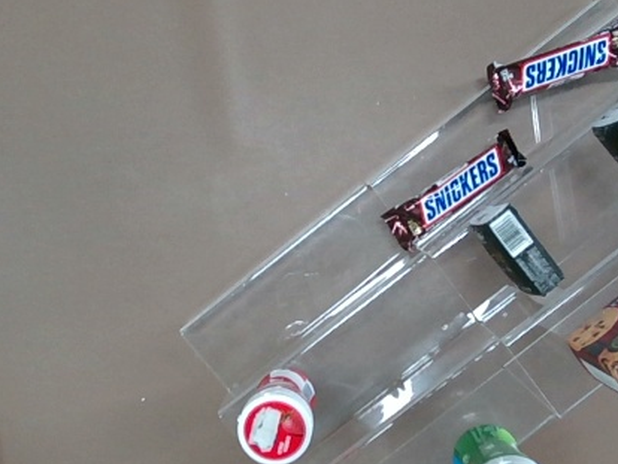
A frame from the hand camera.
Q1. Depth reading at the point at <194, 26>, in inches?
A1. 23.6 inches

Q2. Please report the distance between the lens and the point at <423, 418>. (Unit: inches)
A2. 19.2 inches

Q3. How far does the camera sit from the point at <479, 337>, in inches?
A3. 22.2 inches

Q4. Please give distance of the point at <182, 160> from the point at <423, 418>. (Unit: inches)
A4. 13.2 inches

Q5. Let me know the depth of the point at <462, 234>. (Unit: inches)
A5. 21.8 inches

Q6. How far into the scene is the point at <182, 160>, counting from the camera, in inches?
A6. 23.7 inches

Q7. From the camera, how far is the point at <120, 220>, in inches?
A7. 23.7 inches

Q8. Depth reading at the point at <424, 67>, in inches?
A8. 23.1 inches

